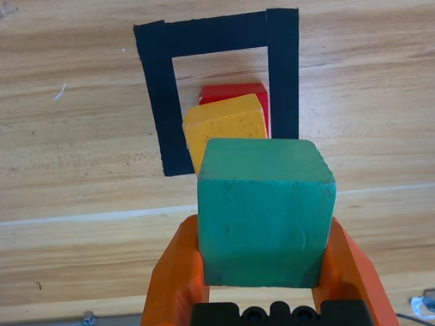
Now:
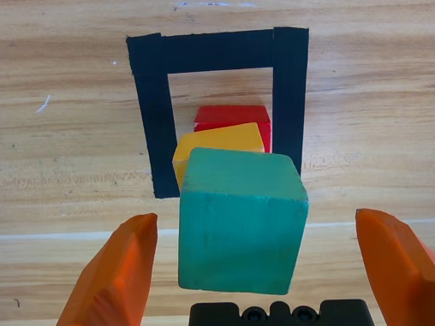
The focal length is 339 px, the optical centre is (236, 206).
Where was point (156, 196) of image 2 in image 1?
[165, 174]
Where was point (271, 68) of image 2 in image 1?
[265, 48]
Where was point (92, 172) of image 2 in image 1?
[106, 154]
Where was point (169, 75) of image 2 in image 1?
[173, 59]
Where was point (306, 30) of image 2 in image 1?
[296, 10]
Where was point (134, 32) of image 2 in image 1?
[140, 20]
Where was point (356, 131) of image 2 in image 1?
[347, 102]
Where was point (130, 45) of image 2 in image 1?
[137, 33]
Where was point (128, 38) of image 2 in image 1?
[134, 27]
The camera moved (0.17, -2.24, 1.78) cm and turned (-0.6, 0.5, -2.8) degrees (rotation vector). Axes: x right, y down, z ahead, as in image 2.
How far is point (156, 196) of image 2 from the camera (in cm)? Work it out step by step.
In image 1: (165, 174)
Lens distortion: small
With the camera's turn undone = (165, 174) rotated by (0.6, -0.5, 2.8) degrees = (164, 167)
Disparity in y = 167 - 196 = -29 px
Pixels from centre = 167 - 206 = -39 px
Depth = (focal length * move down - pixels from centre * move ahead) / disparity = (339 * (-2.24) - (-39) * 1.78) / (-29) = (-759.36 - (-69.42)) / (-29) = -689.94 / (-29) = 23.8 cm
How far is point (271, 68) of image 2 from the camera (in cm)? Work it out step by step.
In image 1: (265, 48)
Lens distortion: small
With the camera's turn undone = (265, 48) rotated by (0.6, -0.5, 2.8) degrees = (270, 45)
Disparity in y = 45 - 68 = -23 px
Pixels from centre = 45 - 206 = -161 px
Depth = (focal length * move down - pixels from centre * move ahead) / disparity = (339 * (-2.24) - (-161) * 1.78) / (-23) = (-759.36 - (-286.58)) / (-23) = -472.78 / (-23) = 20.6 cm
